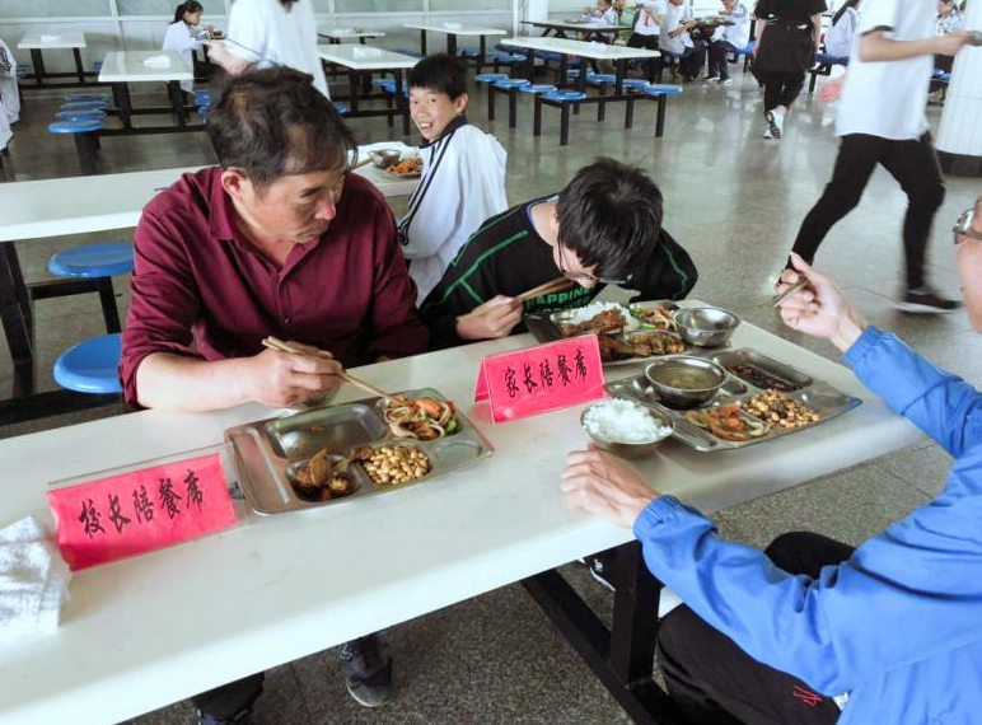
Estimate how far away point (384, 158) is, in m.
2.994
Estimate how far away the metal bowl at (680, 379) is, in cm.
131.4
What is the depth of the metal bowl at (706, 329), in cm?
150.0
